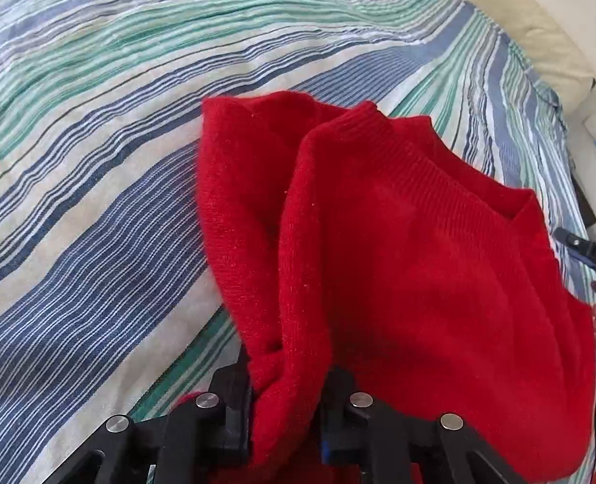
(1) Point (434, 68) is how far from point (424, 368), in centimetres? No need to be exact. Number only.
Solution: 50
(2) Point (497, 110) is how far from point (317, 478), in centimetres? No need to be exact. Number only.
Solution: 71
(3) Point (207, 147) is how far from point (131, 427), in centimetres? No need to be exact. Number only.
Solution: 11
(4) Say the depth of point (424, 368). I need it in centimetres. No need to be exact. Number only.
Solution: 13
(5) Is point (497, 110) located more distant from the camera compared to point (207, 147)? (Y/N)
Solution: Y.
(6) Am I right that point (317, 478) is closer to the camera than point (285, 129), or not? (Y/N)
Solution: Y.
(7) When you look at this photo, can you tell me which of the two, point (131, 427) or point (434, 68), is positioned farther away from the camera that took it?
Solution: point (434, 68)
